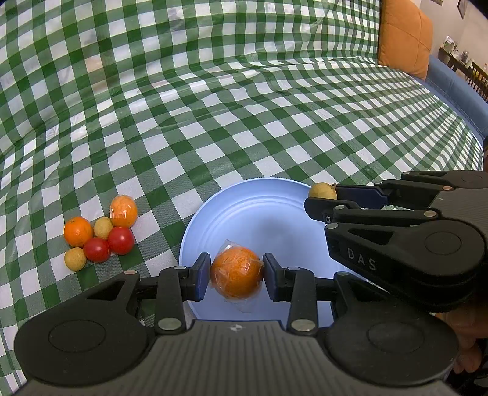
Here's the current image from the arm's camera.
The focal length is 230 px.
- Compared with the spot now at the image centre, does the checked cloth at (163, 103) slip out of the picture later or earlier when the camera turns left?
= later
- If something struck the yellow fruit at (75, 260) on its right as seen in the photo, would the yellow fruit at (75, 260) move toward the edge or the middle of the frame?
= the edge
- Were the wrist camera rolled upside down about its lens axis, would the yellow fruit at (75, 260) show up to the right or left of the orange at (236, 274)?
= right
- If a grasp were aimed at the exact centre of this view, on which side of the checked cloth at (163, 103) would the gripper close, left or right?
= right
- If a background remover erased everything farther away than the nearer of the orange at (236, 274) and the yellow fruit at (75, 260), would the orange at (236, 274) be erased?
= no
